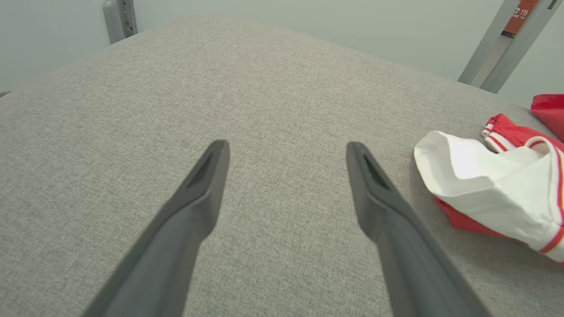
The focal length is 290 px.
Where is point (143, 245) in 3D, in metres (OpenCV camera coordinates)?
(-0.032, 0.020, 0.069)

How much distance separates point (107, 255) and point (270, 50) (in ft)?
0.997

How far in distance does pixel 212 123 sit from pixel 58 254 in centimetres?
14.2

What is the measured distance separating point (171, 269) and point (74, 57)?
84.3cm

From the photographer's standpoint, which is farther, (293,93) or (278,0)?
(278,0)

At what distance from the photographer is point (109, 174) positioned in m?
0.212

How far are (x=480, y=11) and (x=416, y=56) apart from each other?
0.511 feet

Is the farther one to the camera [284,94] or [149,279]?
[284,94]

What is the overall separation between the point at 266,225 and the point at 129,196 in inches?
3.82

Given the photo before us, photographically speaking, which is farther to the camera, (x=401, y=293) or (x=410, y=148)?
(x=410, y=148)

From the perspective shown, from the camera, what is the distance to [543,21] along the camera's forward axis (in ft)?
1.870

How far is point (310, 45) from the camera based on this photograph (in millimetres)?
423

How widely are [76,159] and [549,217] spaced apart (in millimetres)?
313

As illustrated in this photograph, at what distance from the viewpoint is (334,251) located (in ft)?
0.640

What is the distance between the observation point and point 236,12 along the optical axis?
0.764 meters

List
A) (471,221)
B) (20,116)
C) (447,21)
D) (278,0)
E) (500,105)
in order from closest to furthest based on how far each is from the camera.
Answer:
(471,221), (20,116), (500,105), (447,21), (278,0)

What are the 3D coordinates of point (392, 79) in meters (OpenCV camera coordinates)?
(0.145, -0.105, 0.376)

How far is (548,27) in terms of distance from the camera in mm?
573

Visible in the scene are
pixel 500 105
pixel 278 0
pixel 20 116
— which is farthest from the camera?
pixel 278 0

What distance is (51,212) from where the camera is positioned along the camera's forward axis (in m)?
0.190

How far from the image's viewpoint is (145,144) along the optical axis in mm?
233

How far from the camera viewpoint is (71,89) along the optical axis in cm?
27.4

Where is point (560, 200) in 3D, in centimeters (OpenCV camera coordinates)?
(16.6, 2.5, 17.1)
